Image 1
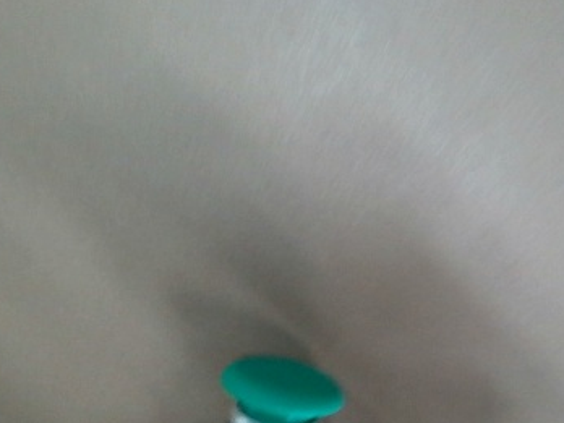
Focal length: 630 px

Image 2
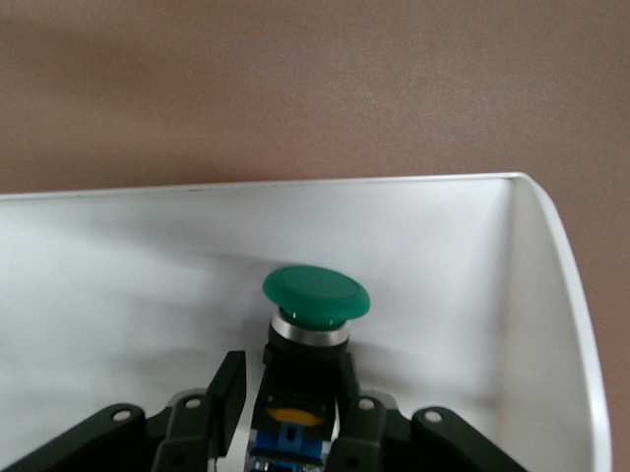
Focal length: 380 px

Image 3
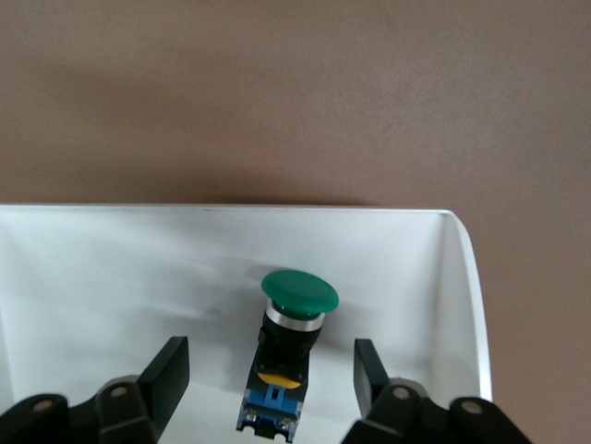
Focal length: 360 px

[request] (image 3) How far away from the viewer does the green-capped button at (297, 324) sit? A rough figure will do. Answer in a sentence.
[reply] That's 17 cm.
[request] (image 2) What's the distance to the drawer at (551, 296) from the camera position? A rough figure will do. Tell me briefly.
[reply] Somewhere near 14 cm.
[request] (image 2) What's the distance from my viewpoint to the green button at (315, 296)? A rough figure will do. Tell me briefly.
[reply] About 14 cm.
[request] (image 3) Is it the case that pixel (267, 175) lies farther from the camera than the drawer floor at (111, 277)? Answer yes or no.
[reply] Yes.
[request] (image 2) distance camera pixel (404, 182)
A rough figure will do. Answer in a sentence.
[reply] Pixel (404, 182) sits about 15 cm away.
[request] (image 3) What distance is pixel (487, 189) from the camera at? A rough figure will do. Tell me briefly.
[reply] About 26 cm.
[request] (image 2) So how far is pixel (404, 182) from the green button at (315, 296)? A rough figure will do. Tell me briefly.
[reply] Roughly 5 cm.
